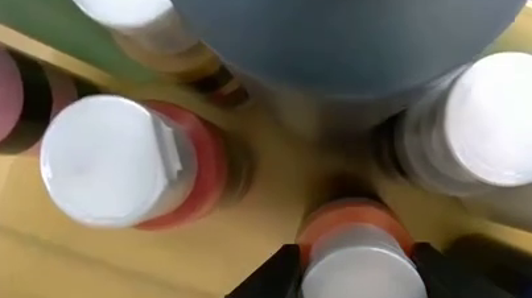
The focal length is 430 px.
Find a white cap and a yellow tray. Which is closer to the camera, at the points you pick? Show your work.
White cap: at (118, 154), depth ≈ 8.4 cm
Yellow tray: at (29, 284), depth ≈ 18.7 cm
Compare the depths: 8.4 < 18.7
Closer: white cap
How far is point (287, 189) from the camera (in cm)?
18.5
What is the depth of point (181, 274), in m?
0.187
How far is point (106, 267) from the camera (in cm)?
18.7
